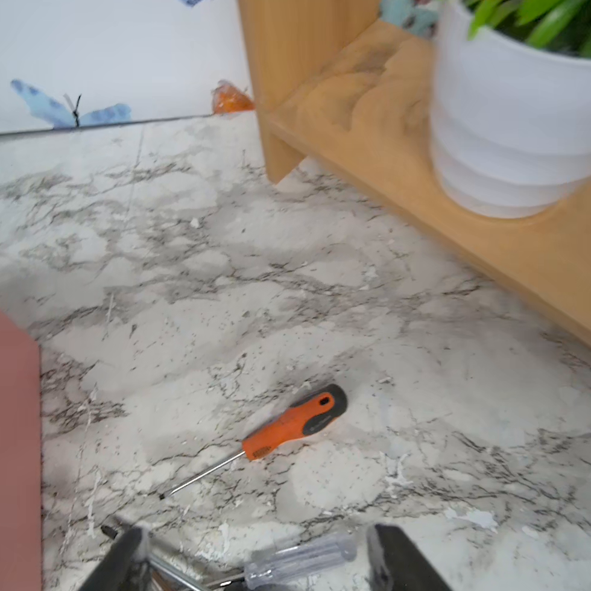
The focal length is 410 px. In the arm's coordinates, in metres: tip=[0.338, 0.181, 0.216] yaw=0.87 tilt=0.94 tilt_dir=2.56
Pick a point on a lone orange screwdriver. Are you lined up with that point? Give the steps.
Lone orange screwdriver: pixel (290, 428)
Where the gripper would land if lowered vertically: (297, 549)
Offset right in the image ≈ -0.002 m
Offset up in the image ≈ 0.072 m
Image right, in the arm's axes = (cos(yaw), sin(yaw)) = (cos(0.87), sin(0.87)) = (0.645, 0.764)
Image up, in the arm's axes = (-sin(yaw), cos(yaw)) = (-0.764, 0.645)
Move = offset right × image right + offset up × image up = -0.002 × (0.645, 0.764) + 0.072 × (-0.764, 0.645) = (-0.056, 0.045) m
Target = tip + move = (0.338, 0.181) + (-0.056, 0.045) = (0.282, 0.226) m
Distance to move = √((-0.056)² + 0.045²) = 0.072 m
Lined up (within 0.02 m)? 0.072 ≥ 0.02, so no
